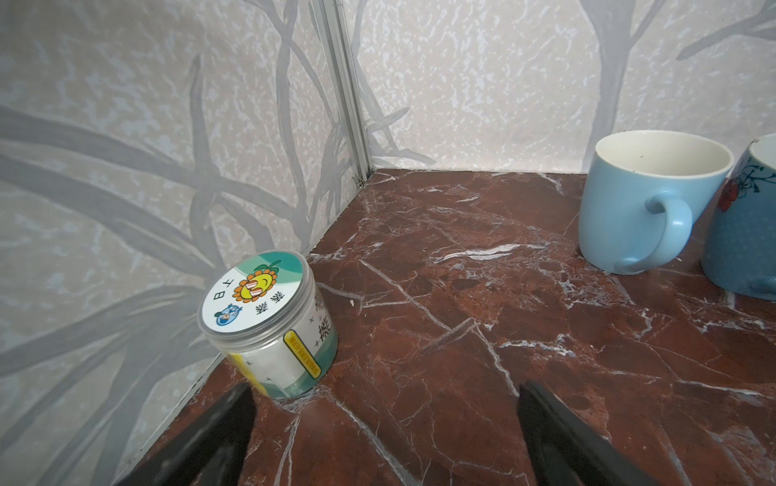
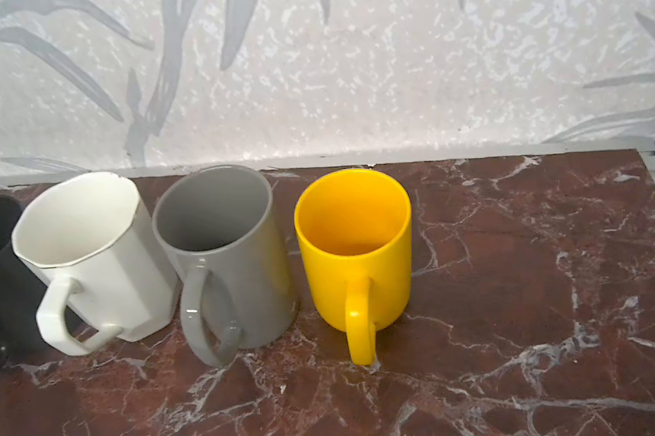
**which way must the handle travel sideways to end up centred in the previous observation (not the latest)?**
left

